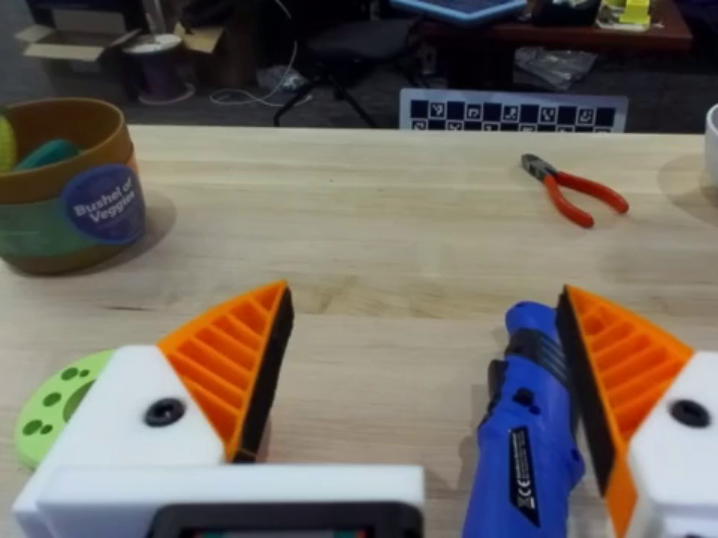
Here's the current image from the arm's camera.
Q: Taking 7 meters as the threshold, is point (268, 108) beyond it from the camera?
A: no
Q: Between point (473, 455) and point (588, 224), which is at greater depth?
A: The more distant is point (588, 224).
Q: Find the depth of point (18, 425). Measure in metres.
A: 0.330 meters.
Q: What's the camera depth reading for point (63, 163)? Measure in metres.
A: Looks like 0.408 meters.
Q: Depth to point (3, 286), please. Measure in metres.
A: It's 0.462 meters away.
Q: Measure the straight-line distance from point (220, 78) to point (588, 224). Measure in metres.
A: That's roughly 3.295 meters.
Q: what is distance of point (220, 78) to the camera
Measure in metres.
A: The camera is 3.392 meters from point (220, 78).
